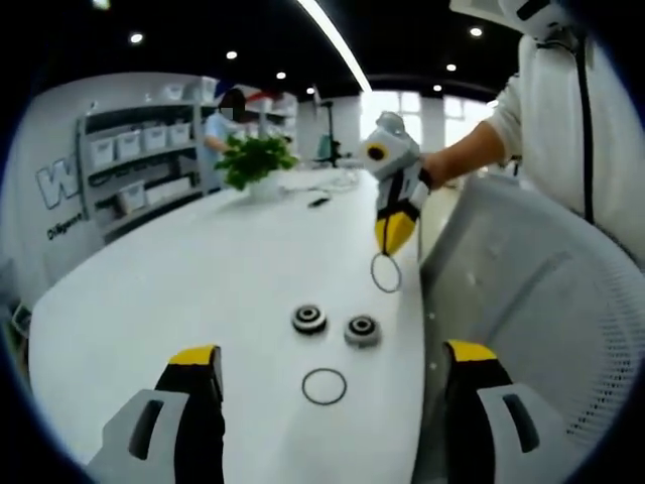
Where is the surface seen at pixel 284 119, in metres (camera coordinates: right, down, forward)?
(-0.928, -2.669, 3.883)

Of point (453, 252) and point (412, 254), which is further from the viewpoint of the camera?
point (412, 254)

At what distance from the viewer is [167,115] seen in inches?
65.29

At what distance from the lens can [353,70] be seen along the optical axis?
2.906 m

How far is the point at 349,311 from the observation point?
0.280 m

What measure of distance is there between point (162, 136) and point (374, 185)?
2.133 meters

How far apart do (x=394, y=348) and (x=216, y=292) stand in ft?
0.940

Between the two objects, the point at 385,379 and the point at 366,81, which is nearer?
the point at 385,379

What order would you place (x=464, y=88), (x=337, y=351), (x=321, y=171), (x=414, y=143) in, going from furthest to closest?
(x=464, y=88)
(x=321, y=171)
(x=414, y=143)
(x=337, y=351)

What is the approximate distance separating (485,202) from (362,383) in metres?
0.286

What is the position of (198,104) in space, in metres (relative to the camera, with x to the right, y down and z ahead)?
(-1.512, -1.645, 1.732)

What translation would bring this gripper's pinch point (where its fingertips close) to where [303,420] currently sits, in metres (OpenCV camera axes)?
(-0.026, 0.097, 0.029)

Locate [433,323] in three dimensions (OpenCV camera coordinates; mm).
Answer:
(148, 108, 265)

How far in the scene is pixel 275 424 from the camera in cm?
14.0

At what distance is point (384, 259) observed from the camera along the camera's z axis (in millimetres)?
396

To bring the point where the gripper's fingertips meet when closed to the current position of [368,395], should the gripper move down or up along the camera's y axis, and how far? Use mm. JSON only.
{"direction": "down", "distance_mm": 83}

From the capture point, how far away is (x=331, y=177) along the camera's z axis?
4.407ft

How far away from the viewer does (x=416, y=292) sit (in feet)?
0.988

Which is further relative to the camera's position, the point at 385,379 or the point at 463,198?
the point at 463,198

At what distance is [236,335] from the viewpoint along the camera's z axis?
0.790 ft

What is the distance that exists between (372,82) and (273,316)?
5648 mm

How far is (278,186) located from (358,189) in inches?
14.58

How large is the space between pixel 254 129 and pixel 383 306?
3806 mm

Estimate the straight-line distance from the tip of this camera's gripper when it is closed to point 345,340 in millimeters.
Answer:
127

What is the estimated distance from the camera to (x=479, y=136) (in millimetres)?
266

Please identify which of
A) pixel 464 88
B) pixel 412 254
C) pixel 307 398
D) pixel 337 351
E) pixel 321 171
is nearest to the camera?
pixel 307 398

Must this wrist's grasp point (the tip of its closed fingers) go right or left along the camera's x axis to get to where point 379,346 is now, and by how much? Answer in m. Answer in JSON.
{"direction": "right", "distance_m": 0.054}
